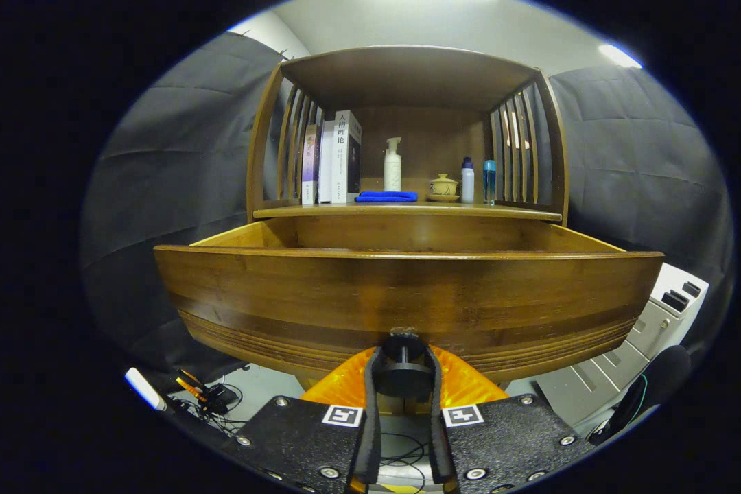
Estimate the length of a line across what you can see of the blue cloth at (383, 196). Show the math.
Actual size ≈ 13.8 cm
Edges: (358, 196), (417, 196)
Apparent size = 417 − 358 = 59 px
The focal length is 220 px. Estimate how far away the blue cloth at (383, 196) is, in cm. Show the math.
Depth = focal length × actual size ÷ apparent size = 220 × 13.8 ÷ 59 = 51.5 cm
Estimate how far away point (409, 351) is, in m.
0.138
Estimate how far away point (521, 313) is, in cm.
14.3
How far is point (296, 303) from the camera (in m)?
0.143
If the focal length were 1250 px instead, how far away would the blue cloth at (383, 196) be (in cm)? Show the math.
Depth = focal length × actual size ÷ apparent size = 1250 × 13.8 ÷ 59 = 292.4 cm
